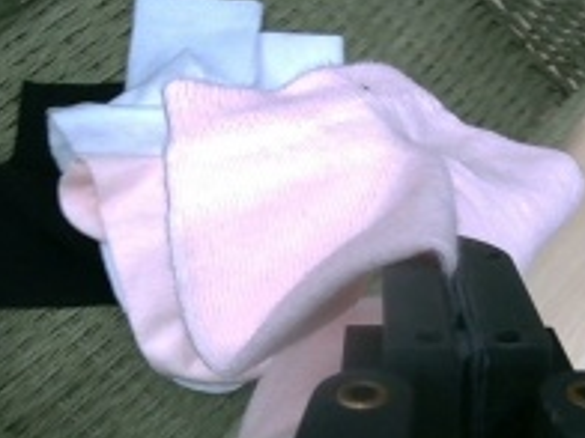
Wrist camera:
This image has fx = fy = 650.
Work out how far the spot at [34, 138] is from the camera's viewpoint. Report lengths in centimetres. Digits only.
36.1
How much distance separates the camera from the spot at [523, 75] (centimetres)? Digits only.
41.4
How far is the spot at [150, 299] from me, looking through this camera (centimetres)? Digits only.
31.3
Determine the distance from the spot at [22, 239] to the spot at [105, 317]. Report lengths in centimetres. Digits only.
5.7
Looking at this photo, what's the depth of the spot at [22, 239] (centimetres)? Digits only.
34.7
Give me the depth of the spot at [105, 317]. Report lengths in centimetres. Digits only.
35.7
what is distance between the spot at [189, 52] and the spot at [165, 40]
Report lengths in centimetres. Digits only.
3.1
What's the z-distance of the spot at [189, 52] from the camera (centimetres)? Digits only.
35.5
